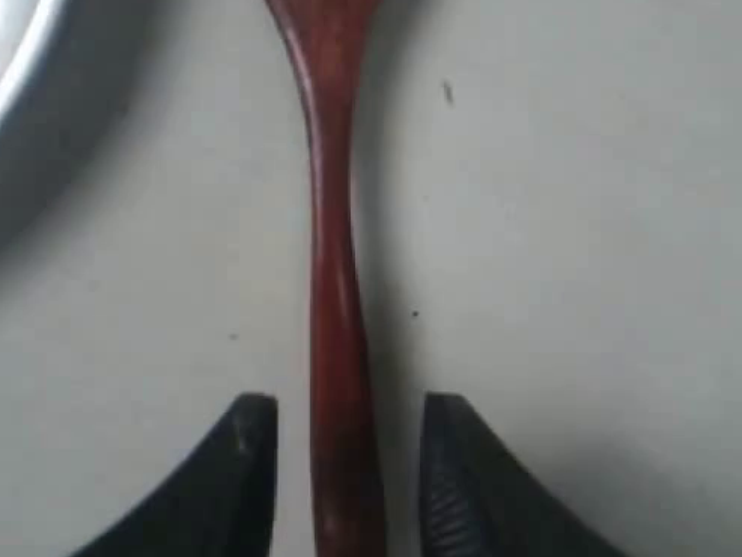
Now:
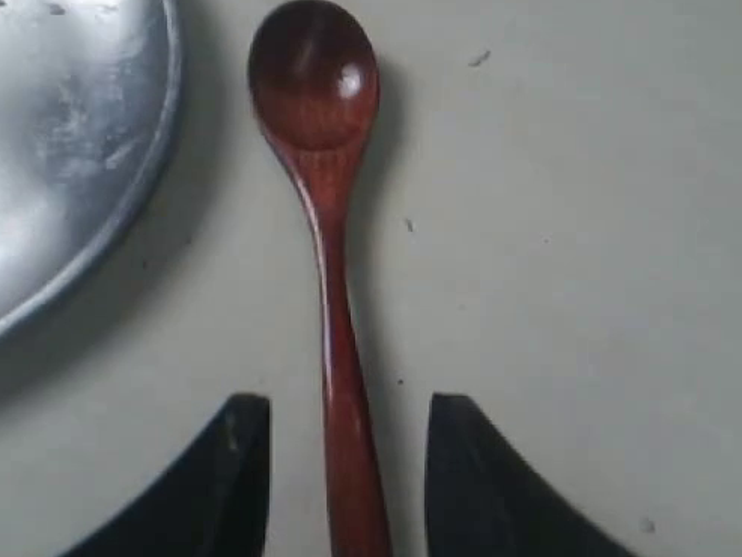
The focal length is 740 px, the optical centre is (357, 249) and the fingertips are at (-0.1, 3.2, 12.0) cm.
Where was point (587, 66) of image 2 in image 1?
out of view
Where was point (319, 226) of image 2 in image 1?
[317, 108]
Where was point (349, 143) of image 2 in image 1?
out of view
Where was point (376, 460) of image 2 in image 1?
[372, 425]
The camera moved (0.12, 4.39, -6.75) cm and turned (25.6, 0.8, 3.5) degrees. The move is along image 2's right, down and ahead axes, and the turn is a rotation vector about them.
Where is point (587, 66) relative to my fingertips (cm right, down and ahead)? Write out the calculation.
Same point in image 1: out of view, so can't triangulate
Depth: about 25.2 cm
Right of the camera = (x - centre x) * depth / focal length = (587 - 357) * 25.2 / 740 = 7.8 cm
Down from the camera = (y - centre y) * depth / focal length = (66 - 249) * 25.2 / 740 = -6.2 cm
From the fingertips = (right, down, depth) - fingertips = (7.8, -6.2, 25.2) - (-0.1, 3.2, 12.0) = (7.9, -9.4, 13.2) cm
Between the fingers? no
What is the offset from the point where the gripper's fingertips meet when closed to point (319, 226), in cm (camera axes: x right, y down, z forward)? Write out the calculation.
Same point in image 1: (317, 108)
Lens distortion: small
Without the rotation = (317, 108) rotated by (-25.6, -0.8, -3.5) degrees = (307, 448)
Shift in y = 448 - 226 = 222 px
Pixels from centre = 448 - 249 = 199 px
Depth = (focal length * move down - pixels from centre * move ahead) / shift = (740 * 4.39 - 199 * (-6.75)) / 222 = (3248.6 - (-1343.25)) / 222 = 4591.85 / 222 = 20.7 cm
Right of the camera = (x - centre x) * depth / focal length = (319 - 357) * 20.7 / 740 = -1.1 cm
Down from the camera = (y - centre y) * depth / focal length = (226 - 249) * 20.7 / 740 = -0.6 cm
From the fingertips = (right, down, depth) - fingertips = (-1.1, -0.6, 20.7) - (-0.1, 3.2, 12.0) = (-1.0, -3.8, 8.7) cm
Between the fingers? no
